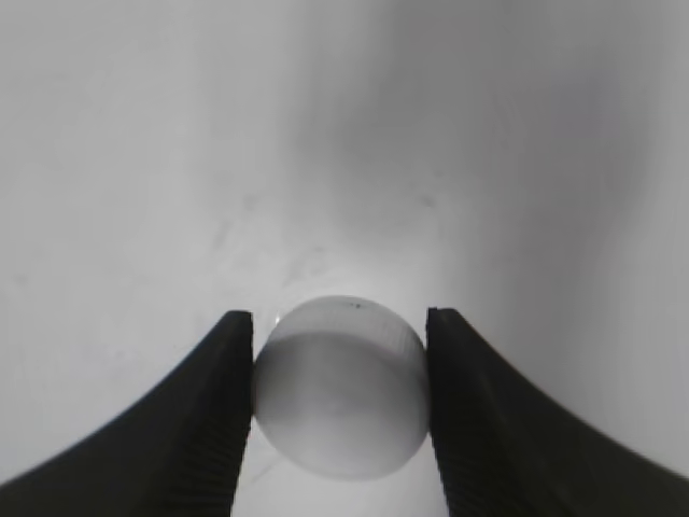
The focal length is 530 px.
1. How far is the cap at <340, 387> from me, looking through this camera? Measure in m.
0.108m
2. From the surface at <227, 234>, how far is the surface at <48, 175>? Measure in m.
0.062m
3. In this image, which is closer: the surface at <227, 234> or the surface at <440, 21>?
the surface at <440, 21>
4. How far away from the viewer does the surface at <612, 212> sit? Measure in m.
0.158m
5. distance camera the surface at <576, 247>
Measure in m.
0.162m
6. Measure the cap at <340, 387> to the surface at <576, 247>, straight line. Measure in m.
0.094m
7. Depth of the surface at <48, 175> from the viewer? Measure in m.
0.176m
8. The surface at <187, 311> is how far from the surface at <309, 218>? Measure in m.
0.055m
